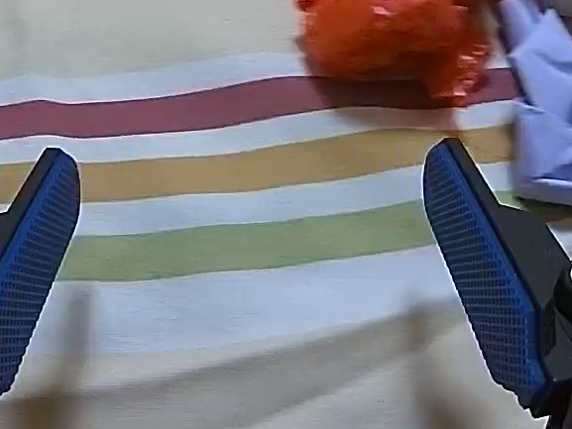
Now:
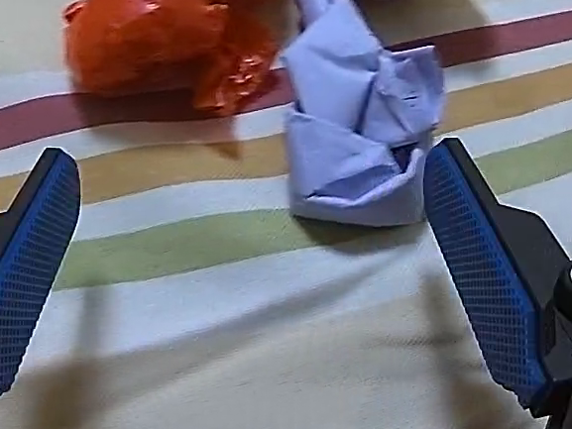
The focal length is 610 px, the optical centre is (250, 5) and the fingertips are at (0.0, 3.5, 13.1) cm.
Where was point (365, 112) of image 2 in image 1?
out of view
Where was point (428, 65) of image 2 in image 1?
out of view
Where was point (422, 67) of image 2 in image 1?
out of view
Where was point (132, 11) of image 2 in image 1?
[401, 3]
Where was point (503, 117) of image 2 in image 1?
out of view
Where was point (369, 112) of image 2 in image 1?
out of view
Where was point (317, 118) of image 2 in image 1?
[547, 111]
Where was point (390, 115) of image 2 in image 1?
out of view
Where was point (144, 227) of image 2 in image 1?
[386, 204]
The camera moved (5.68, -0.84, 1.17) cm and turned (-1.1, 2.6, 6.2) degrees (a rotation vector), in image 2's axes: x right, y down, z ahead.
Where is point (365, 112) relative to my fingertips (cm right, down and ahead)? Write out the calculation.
Same point in image 1: out of view, so can't triangulate
Depth by eye ~ 13.5 cm
Right of the camera = (x - centre x) * depth / focal length = (365 - 250) * 13.5 / 610 = 2.5 cm
Down from the camera = (y - centre y) * depth / focal length = (112 - 5) * 13.5 / 610 = 2.4 cm
Offset = (right, down, depth) - fingertips = (2.5, 2.4, 13.5) - (0.0, 3.5, 13.1) = (2.5, -1.1, 0.4) cm
Between the fingers? maybe
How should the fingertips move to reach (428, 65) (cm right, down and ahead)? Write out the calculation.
Same point in image 1: out of view, so can't triangulate
Depth by eye ~ 13.7 cm
Right of the camera = (x - centre x) * depth / focal length = (428 - 250) * 13.7 / 610 = 4.0 cm
Down from the camera = (y - centre y) * depth / focal length = (65 - 5) * 13.7 / 610 = 1.3 cm
Offset = (right, down, depth) - fingertips = (4.0, 1.3, 13.7) - (0.0, 3.5, 13.1) = (4.0, -2.2, 0.6) cm
Between the fingers? no
